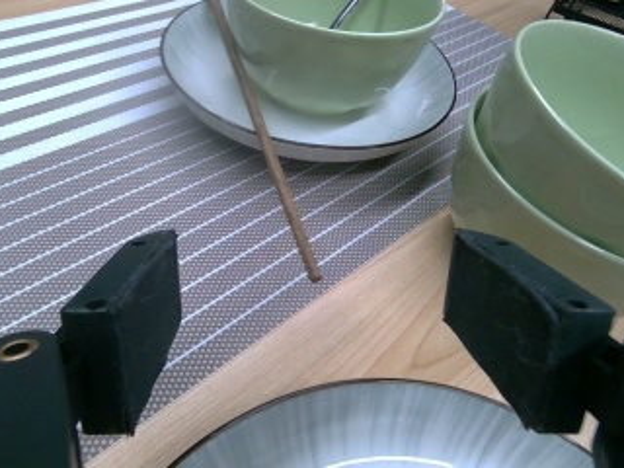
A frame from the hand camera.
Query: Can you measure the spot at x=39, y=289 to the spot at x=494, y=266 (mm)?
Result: ~172 mm
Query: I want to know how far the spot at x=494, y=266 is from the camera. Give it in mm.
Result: ~87 mm
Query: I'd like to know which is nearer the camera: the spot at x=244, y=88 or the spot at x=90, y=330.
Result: The spot at x=90, y=330
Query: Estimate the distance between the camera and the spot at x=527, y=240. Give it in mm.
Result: ~164 mm
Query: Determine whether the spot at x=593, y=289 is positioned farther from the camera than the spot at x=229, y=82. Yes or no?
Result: No
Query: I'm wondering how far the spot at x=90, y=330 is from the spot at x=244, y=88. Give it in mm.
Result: ~176 mm
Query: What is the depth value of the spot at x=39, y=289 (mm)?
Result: ~168 mm
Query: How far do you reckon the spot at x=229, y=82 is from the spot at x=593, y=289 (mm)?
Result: ~226 mm
